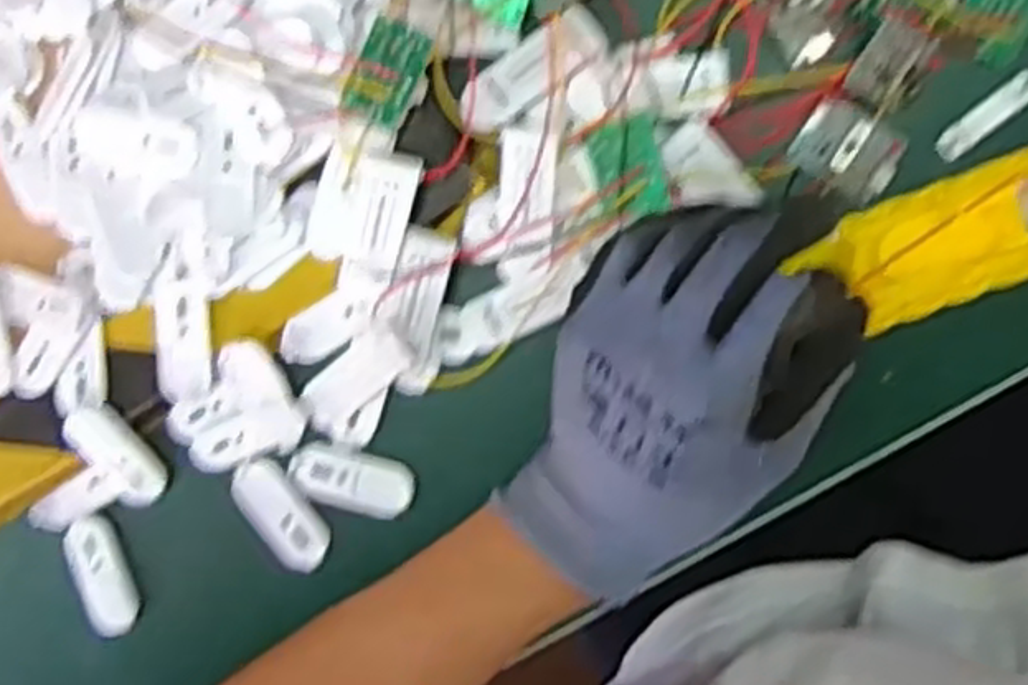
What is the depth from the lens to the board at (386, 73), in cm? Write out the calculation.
Opposite edges: (409, 25), (364, 123)
Physical size across the line of sight ≈ 3.9 cm
Size in the image = √((409 − 364)² + (123 − 25)²) = 108 px
Focal length ≈ 1140 px
Depth = focal length × physical size ÷ size in the image = 1140 × 3.9 ÷ 108 = 41.2 cm
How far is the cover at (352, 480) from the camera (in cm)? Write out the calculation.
Opposite edges: (288, 465), (414, 497)
Physical size across the line of sight ≈ 5.3 cm
Size in the image = √((414 − 288)² + (497 − 465)²) = 130 px
Depth = focal length × physical size ÷ size in the image = 1140 × 5.3 ÷ 130 = 46.5 cm
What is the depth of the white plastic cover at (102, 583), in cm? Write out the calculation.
Opposite edges: (79, 518), (123, 635)
Physical size across the line of sight ≈ 5.3 cm
Size in the image = √((123 − 79)² + (635 − 518)²) = 125 px
Depth = focal length × physical size ÷ size in the image = 1140 × 5.3 ÷ 125 = 48.3 cm
